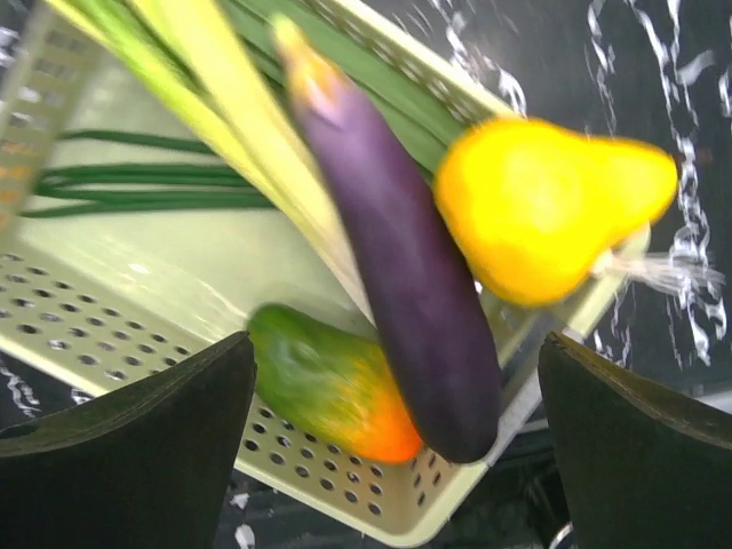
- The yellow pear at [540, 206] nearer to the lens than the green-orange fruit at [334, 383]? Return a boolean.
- true
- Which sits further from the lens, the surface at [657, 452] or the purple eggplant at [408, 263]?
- the purple eggplant at [408, 263]
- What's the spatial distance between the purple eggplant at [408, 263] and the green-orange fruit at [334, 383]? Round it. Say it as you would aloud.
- ten centimetres
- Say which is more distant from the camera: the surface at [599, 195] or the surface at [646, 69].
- the surface at [646, 69]
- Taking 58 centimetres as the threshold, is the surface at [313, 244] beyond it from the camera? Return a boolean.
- false
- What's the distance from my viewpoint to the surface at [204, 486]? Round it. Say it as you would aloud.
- eleven centimetres
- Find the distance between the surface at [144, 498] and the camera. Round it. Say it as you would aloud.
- nine centimetres
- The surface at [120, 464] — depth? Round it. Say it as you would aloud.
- eight centimetres
